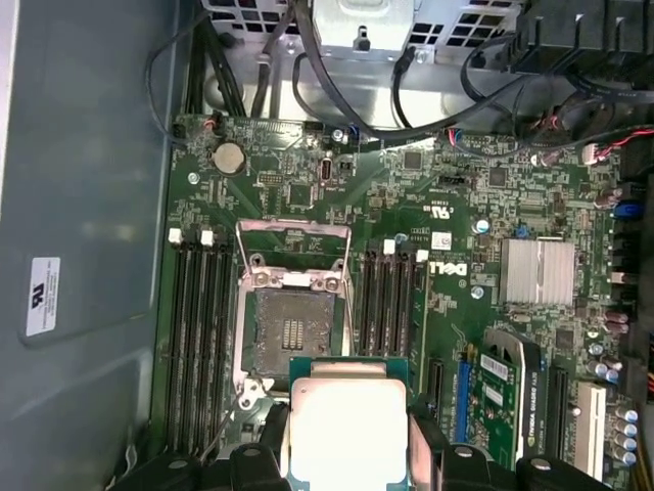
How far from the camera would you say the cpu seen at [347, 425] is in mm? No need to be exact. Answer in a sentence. The cpu seen at [347, 425] has a depth from the camera of 149 mm.
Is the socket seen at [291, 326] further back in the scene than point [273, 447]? yes
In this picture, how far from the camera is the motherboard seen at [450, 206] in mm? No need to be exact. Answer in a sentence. From where the picture was taken, the motherboard seen at [450, 206] is about 275 mm away.
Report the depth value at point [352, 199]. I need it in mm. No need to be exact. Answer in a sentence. Along the camera's viewing axis, point [352, 199] is 274 mm out.
